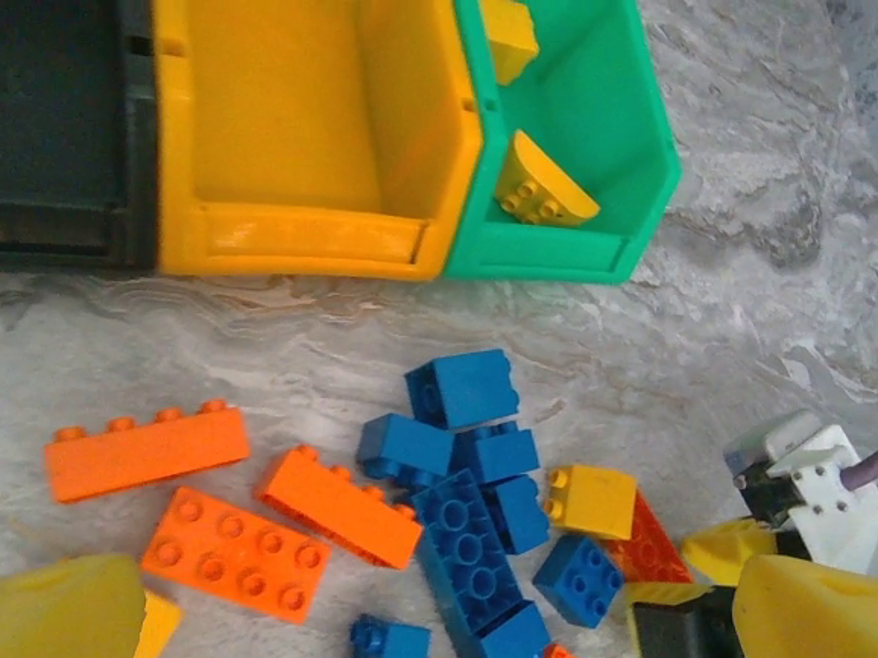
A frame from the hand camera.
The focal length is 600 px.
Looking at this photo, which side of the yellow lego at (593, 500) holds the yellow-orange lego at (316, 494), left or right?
left

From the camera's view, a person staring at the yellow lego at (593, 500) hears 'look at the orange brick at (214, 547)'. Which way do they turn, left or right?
left

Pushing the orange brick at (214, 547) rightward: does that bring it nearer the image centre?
yes

